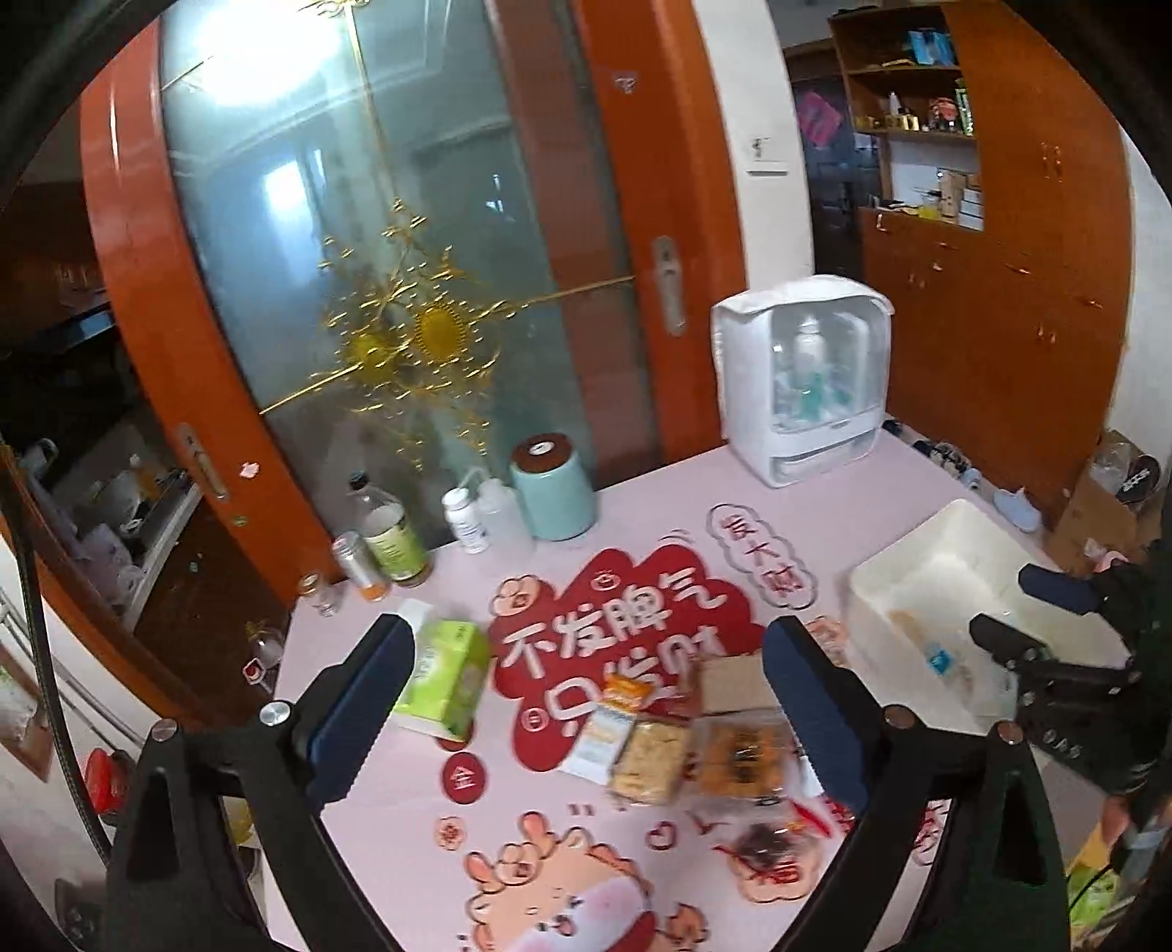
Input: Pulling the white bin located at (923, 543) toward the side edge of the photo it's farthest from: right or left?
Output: left
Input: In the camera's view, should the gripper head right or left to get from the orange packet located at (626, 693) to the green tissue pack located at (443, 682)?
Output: left
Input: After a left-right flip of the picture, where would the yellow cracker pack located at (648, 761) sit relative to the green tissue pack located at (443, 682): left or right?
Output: left
